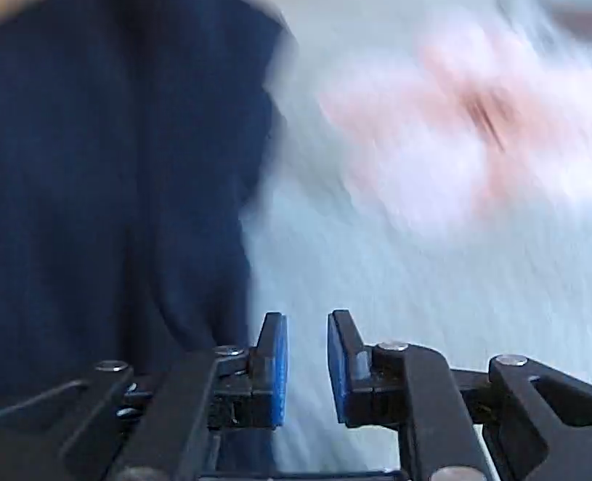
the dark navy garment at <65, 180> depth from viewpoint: 21.4 cm
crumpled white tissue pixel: no crumpled white tissue visible
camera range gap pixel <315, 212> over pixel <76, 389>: 23.4 cm
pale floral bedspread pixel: <515, 267>
